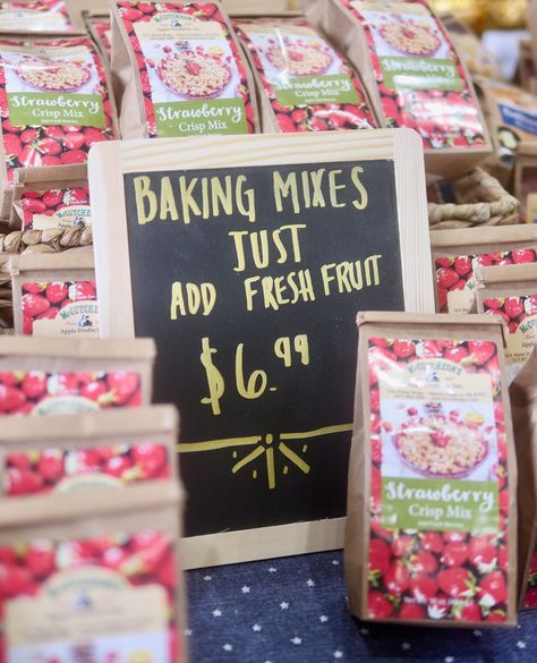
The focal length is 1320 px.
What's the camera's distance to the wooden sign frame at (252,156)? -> 0.991 metres.
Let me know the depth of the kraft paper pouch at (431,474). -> 0.891 metres.
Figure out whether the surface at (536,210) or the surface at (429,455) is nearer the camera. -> The surface at (429,455).
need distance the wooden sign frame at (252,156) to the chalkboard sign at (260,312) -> 0.116 metres.
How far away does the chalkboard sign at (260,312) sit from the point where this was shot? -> 0.988 metres.
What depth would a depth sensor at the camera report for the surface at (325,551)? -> 1.014 metres.
